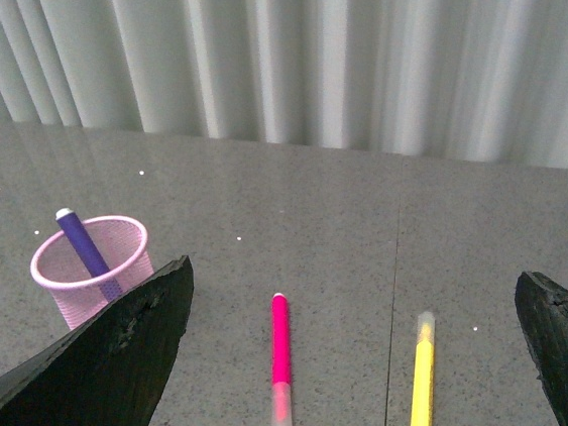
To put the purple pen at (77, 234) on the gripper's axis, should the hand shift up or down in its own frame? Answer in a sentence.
For pointing at the purple pen at (77, 234), the required vertical shift in gripper coordinates is down.
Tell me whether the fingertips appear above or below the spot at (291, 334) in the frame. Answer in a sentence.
In the frame, the fingertips are above the spot at (291, 334).
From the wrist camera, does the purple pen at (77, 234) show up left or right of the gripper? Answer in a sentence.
With respect to the fingers, the purple pen at (77, 234) is located on the left.
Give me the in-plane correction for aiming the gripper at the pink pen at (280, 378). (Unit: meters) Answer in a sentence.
Getting the TCP in line with the pink pen at (280, 378) takes 0.041 m left and 0.219 m down.
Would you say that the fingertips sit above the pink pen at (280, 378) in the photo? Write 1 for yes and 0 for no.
1.
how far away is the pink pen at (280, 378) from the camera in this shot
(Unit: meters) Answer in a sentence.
By my estimate, the pink pen at (280, 378) is 0.317 m from the camera.
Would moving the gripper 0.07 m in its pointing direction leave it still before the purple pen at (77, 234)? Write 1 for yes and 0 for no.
1
